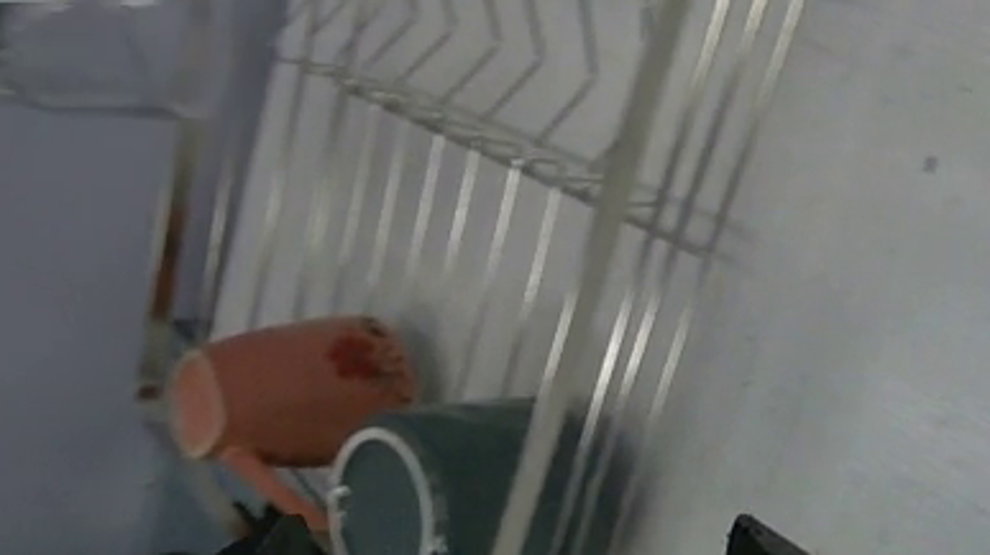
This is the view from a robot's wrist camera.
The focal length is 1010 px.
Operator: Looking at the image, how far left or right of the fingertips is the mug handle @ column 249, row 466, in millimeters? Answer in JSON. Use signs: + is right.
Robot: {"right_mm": -131}
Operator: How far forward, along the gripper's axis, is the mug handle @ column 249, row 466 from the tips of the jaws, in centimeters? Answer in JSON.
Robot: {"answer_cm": 19.4}
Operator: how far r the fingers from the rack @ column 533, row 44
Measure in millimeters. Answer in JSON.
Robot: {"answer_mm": 388}
